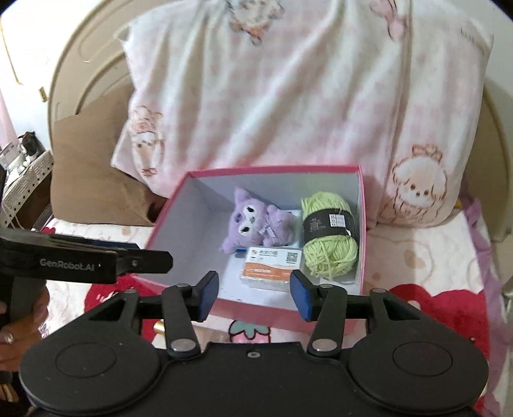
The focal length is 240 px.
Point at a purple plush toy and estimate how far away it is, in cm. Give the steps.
Location: (257, 223)
Edge pixels: (230, 219), (294, 235)
Size in the image = √((294 - 230)² + (235 - 219)²) = 66 px
True size ≈ 10.3 cm
Distance from the camera = focal length · true size / size in the image = 240 · 10.3 / 66 = 37.5 cm
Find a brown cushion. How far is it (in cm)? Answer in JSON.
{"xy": [89, 191], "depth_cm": 52.4}
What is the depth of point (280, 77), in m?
0.285
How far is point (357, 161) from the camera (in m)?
0.308
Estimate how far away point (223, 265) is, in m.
0.391
